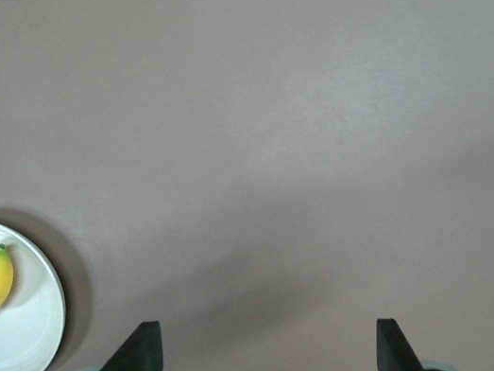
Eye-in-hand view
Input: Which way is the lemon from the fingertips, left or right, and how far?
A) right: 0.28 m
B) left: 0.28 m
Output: B
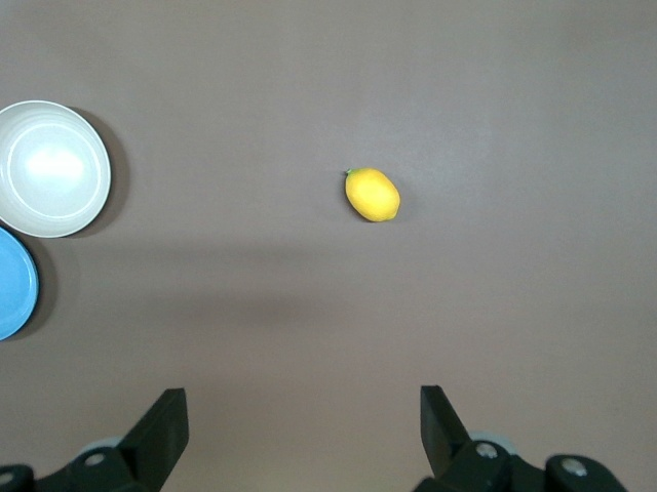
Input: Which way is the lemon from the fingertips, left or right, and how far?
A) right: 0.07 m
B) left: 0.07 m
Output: A
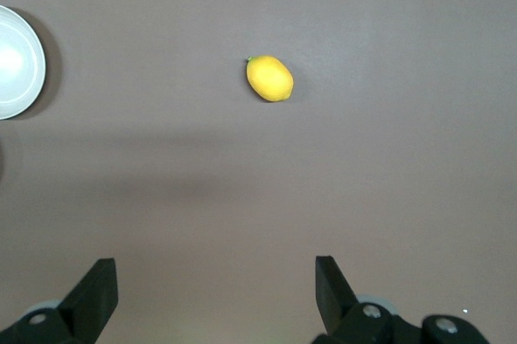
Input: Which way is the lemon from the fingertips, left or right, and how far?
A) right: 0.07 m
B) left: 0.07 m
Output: A
